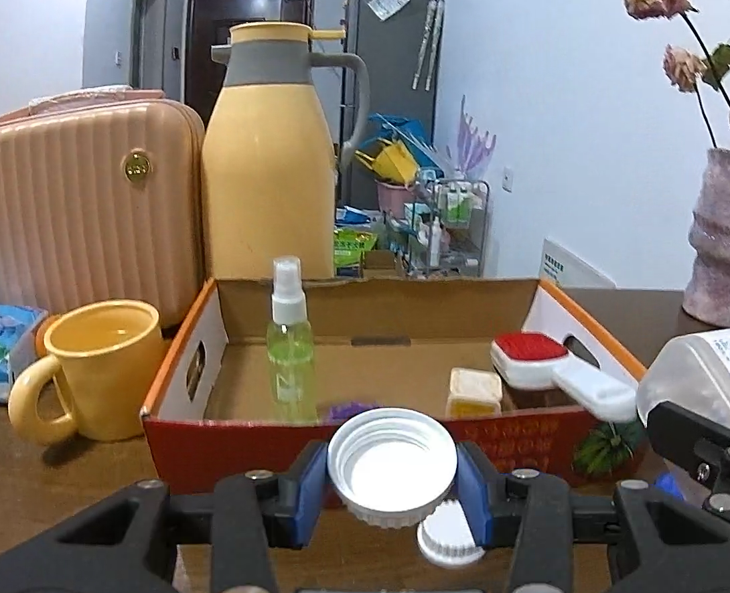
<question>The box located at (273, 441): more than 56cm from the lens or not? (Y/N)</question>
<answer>N</answer>
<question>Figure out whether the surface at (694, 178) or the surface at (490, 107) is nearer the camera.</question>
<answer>surface at (694, 178)</answer>
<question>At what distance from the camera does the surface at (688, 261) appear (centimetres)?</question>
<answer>91.1</answer>
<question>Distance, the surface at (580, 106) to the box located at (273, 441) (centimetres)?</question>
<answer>141.8</answer>
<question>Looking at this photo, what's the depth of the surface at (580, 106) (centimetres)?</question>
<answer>131.7</answer>
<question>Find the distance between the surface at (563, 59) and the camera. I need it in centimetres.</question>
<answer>138.8</answer>
